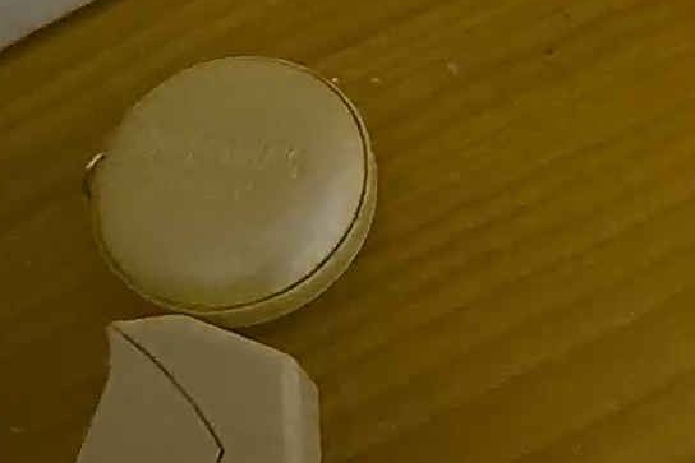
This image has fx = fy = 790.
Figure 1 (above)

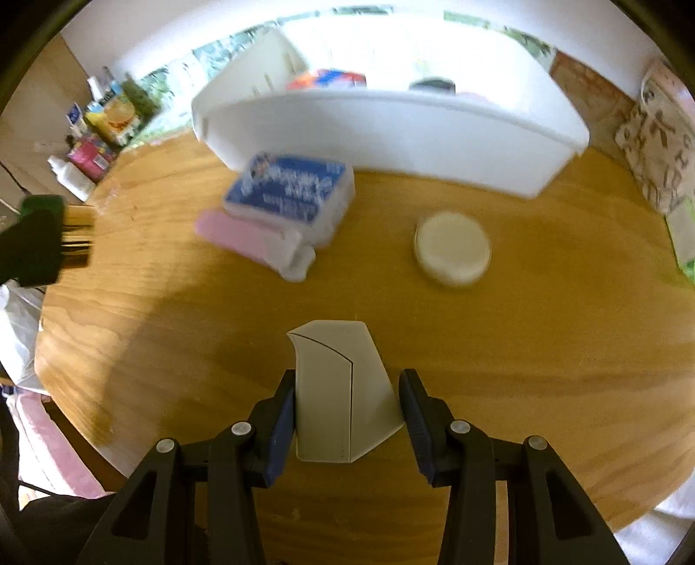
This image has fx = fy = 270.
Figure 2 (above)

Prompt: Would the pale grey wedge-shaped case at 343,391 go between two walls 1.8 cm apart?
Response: no

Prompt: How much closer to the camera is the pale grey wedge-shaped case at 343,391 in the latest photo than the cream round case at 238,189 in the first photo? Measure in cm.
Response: 3.6 cm

